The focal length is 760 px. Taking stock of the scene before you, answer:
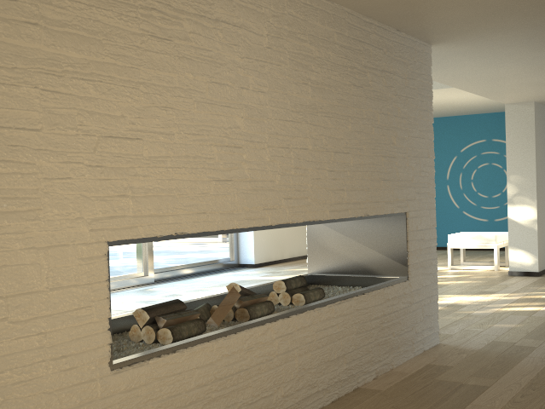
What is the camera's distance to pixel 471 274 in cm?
892

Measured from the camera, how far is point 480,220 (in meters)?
12.3

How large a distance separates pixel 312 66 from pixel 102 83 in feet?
4.71

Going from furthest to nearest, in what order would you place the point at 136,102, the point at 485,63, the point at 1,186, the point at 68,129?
the point at 485,63 > the point at 136,102 > the point at 68,129 > the point at 1,186

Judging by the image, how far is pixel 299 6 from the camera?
3.45 meters

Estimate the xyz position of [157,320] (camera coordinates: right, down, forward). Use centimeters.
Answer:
(-47, 48, 308)

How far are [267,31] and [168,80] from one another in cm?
72

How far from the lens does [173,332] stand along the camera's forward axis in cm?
303

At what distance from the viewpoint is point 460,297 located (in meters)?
7.07

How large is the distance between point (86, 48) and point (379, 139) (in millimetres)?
2254

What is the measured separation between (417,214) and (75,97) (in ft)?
9.48

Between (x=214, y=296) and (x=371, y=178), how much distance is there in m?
1.06

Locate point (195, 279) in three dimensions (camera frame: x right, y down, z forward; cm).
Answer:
(-94, 92, 920)

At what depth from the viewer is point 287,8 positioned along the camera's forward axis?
336 centimetres

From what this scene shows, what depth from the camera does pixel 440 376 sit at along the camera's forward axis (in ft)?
13.5

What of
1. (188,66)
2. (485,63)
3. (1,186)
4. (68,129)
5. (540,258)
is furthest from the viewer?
(540,258)

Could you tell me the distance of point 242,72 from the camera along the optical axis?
3.04 m

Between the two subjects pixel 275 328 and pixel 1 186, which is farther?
pixel 275 328

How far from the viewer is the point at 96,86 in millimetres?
2327

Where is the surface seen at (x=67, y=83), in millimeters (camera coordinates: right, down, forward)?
(-606, -360, 2221)

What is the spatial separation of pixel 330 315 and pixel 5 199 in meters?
2.00

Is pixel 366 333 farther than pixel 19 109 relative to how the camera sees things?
Yes

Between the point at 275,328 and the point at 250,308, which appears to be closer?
the point at 275,328
